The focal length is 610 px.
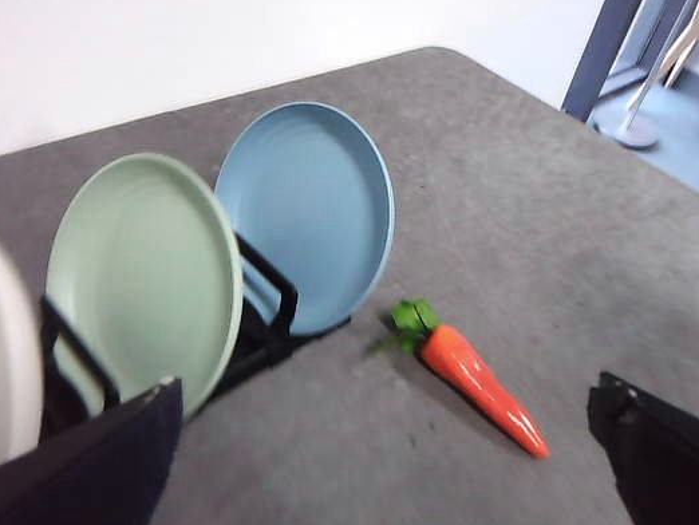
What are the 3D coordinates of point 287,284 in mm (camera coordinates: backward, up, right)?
(-517, -19, -52)

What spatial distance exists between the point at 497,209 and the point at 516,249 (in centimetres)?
7.6

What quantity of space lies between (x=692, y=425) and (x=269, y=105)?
833 mm

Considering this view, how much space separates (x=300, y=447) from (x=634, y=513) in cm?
40.3

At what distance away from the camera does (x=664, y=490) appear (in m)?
0.102

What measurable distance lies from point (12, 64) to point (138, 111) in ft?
0.533

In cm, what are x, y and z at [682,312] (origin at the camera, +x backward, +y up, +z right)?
(-67.1, -5.7, 37.8)

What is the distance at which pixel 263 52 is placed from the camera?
0.879 metres

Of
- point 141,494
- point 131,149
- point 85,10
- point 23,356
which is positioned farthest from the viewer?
point 131,149

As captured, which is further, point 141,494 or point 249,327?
point 249,327

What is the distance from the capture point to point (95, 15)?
2.264ft

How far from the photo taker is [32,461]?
0.096 metres

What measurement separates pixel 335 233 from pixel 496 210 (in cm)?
30.4

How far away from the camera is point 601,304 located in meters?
0.663

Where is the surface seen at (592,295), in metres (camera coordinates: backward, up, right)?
(-0.672, -0.037, 0.275)

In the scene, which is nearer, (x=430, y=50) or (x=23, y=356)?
(x=23, y=356)

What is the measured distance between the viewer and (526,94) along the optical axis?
3.343ft

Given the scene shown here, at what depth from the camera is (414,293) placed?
2.095ft

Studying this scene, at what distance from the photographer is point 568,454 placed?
518mm

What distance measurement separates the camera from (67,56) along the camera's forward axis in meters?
0.699

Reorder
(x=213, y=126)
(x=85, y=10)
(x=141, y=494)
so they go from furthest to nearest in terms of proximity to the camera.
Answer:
(x=213, y=126) → (x=85, y=10) → (x=141, y=494)

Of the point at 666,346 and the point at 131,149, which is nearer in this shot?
the point at 666,346

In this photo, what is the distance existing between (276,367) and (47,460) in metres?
0.457
